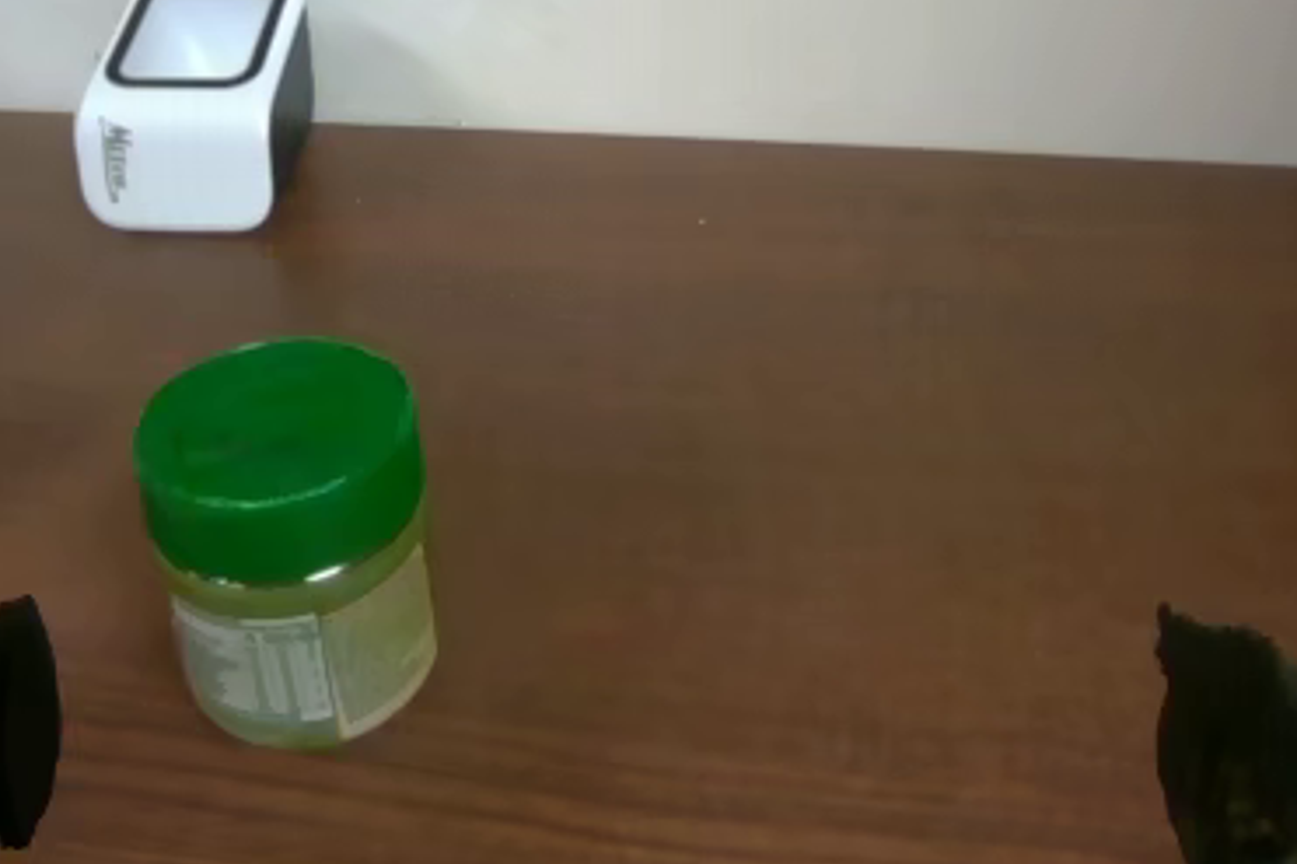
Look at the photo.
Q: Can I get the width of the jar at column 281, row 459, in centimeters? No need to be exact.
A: I'd estimate 6 cm.
